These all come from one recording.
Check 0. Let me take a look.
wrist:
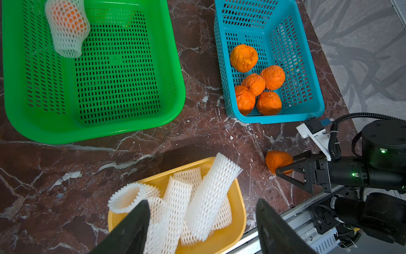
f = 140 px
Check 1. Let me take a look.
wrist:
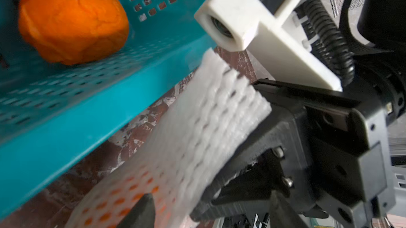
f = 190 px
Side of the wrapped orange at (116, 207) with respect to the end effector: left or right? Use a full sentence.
To bring the tool in line with the wrapped orange at (116, 207), nudge it left.
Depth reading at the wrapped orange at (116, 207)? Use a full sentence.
In this image, the depth of the wrapped orange at (116, 207) is roughly 10.6 cm.
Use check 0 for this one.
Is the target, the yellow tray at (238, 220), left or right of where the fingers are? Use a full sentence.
The side of the gripper that the yellow tray at (238, 220) is on is the right.
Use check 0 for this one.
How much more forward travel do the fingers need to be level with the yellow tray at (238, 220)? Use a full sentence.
In the gripper's forward direction, the gap from the tips to the yellow tray at (238, 220) measures 12.2 cm.
